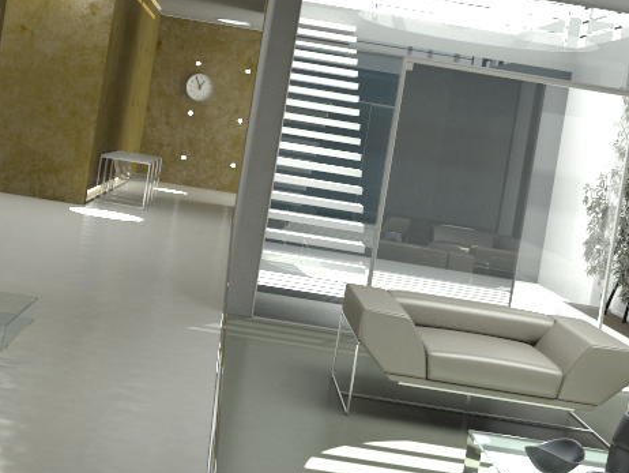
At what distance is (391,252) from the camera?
29.8 feet

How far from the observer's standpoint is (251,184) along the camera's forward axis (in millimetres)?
9026

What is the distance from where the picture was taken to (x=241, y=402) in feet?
20.7

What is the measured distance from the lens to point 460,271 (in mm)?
9142

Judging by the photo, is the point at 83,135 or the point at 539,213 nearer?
the point at 539,213

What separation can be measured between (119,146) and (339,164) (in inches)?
438

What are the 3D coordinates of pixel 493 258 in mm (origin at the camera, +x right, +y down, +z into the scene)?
(1338, 158, 9151)

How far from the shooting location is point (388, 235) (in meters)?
9.09

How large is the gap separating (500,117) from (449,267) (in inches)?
46.5

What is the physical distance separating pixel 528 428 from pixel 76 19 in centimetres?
1071

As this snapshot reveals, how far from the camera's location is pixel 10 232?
466 inches

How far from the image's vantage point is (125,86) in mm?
19115

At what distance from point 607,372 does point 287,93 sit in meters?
3.53

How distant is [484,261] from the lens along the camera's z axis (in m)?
9.15

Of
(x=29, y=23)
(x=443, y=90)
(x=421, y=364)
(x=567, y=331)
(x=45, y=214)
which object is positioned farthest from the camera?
(x=29, y=23)

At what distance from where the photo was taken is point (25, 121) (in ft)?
52.2

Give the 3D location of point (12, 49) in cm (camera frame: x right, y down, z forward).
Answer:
(-402, -248, 1579)

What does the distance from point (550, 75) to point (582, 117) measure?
39cm

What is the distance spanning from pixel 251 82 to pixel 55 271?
14.6 meters

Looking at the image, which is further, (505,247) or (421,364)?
(505,247)

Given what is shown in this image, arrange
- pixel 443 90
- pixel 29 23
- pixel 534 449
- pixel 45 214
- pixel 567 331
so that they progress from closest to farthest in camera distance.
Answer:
pixel 534 449 < pixel 567 331 < pixel 443 90 < pixel 45 214 < pixel 29 23

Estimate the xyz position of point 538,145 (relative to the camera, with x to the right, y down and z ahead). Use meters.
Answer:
(1.67, -0.69, 9.09)
